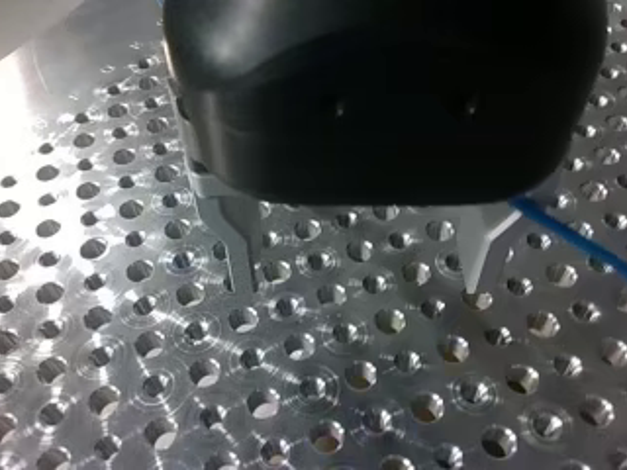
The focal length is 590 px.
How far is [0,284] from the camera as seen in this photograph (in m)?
0.20

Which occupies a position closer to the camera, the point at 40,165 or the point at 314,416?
the point at 314,416

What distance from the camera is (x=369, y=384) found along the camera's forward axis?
0.548 feet

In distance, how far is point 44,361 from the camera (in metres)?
0.18

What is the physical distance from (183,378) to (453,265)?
9.1 cm

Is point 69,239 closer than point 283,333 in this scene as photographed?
No

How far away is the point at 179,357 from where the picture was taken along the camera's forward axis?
17.5cm

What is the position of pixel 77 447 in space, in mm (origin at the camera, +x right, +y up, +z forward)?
(-64, -57, 160)

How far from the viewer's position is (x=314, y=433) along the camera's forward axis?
15.9cm

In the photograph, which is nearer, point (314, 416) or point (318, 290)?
point (314, 416)

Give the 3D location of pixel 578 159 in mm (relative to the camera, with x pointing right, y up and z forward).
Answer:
(97, 27, 218)

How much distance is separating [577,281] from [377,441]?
0.268 ft

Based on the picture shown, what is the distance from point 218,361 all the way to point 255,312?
0.063 feet

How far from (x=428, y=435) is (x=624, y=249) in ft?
0.30

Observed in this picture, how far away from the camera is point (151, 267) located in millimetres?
197

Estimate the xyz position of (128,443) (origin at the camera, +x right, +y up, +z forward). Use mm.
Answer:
(-50, -56, 160)

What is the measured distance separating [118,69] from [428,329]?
181 millimetres

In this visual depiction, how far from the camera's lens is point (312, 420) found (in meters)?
0.16

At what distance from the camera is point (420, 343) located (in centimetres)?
17.4

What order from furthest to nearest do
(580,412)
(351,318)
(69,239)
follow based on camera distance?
(69,239) → (351,318) → (580,412)

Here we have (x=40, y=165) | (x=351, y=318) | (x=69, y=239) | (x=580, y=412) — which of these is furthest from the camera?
(x=40, y=165)

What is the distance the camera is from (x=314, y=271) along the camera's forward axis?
193mm

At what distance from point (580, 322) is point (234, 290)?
10.6 centimetres
